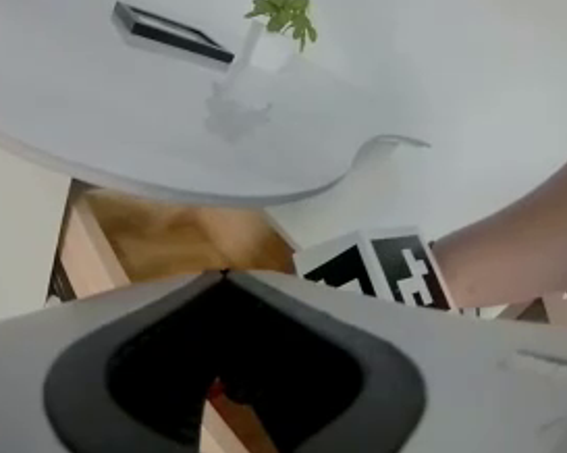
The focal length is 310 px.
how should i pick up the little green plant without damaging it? grip it gently by its base and keep it upright so the leaves don't get crushed.
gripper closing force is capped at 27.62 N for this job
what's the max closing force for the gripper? 27.62 N
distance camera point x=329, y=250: 8.0 inches.
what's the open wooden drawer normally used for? storing things
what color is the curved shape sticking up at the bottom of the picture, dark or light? it's dark, mostly black and grey.
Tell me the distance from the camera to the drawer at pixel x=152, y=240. 15.7 inches.
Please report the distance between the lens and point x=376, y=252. 7.3 inches.
